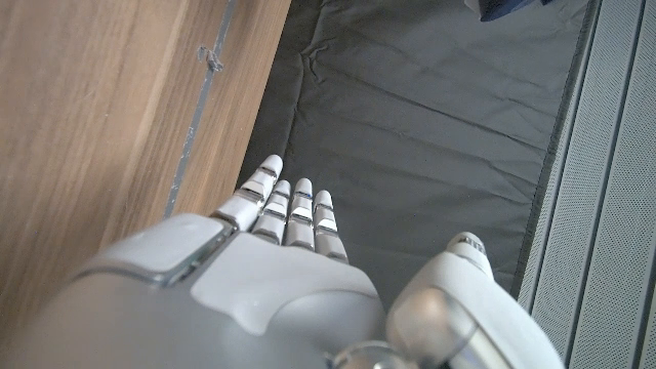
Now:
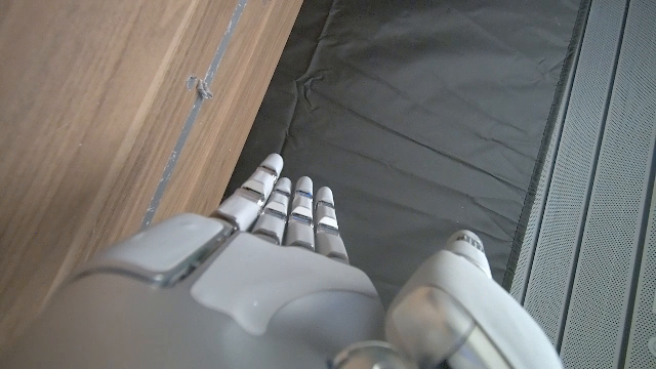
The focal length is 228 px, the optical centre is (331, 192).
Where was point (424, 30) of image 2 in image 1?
out of view
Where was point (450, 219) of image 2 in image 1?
[465, 186]
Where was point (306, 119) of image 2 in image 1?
[314, 93]
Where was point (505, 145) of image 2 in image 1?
[523, 103]
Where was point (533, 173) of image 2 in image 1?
[553, 131]
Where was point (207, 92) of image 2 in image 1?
[217, 64]
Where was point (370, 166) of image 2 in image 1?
[382, 137]
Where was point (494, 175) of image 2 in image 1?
[511, 137]
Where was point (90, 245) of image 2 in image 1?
[125, 219]
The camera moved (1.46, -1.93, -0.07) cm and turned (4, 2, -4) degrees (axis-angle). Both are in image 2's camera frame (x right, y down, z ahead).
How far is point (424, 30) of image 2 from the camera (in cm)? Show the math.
Match in image 1: out of view, so can't triangulate
Estimated depth ≈ 64.1 cm
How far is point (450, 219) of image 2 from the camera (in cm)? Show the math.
Match in image 1: (465, 186)
Lens distortion: small
With the camera's turn undone = (465, 186) rotated by (-4, -2, 4) degrees = (454, 211)
Shift in y = 211 − 219 = -8 px, too small to triangulate
Estimated depth ≈ 65.2 cm
